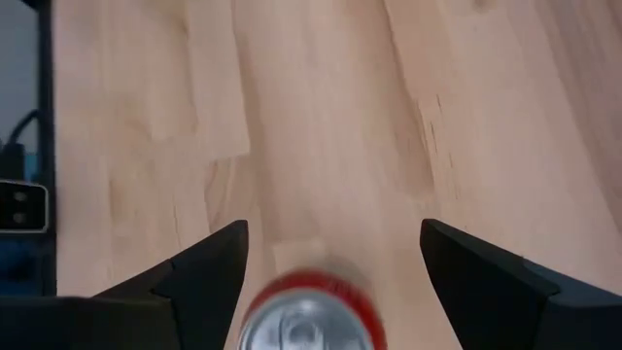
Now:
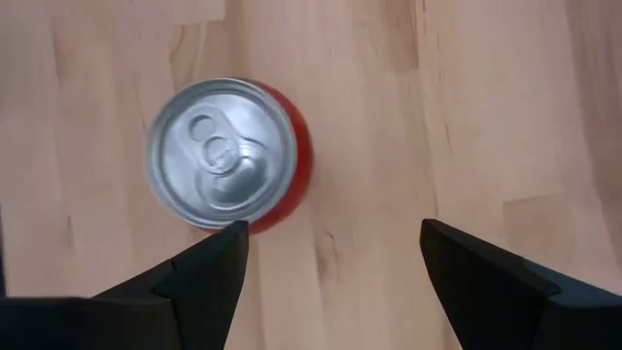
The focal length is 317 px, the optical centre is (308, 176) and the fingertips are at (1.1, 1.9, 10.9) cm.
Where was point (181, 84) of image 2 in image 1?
[213, 221]
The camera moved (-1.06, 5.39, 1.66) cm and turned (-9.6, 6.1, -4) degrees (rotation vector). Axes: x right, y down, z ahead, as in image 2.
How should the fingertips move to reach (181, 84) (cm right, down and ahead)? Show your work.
Same point in image 1: (213, 221)
Lens distortion: small
With the camera's turn undone = (213, 221) rotated by (9.6, -6.1, 4) degrees = (175, 160)
Disparity in y = 160 − 84 = 76 px
Pixels from centre = 160 − 176 = -16 px
Depth = (focal length × move down − pixels from centre × move ahead) / disparity = (317 × 5.39 − (-16) × 1.66) / 76 = (1708.63 − (-26.56)) / 76 = 1735.19 / 76 = 22.8 cm
Right of the camera = (x − centre x) × depth / focal length = (181 − 308) × 22.8 / 317 = -9.1 cm
Down from the camera = (y − centre y) × depth / focal length = (84 − 176) × 22.8 / 317 = -6.6 cm
Offset = (right, down, depth) − fingertips = (-9.1, -6.6, 22.8) − (1.1, 1.9, 10.9) = (-10.2, -8.5, 11.9) cm
Would closing now pinch that exact spot? no
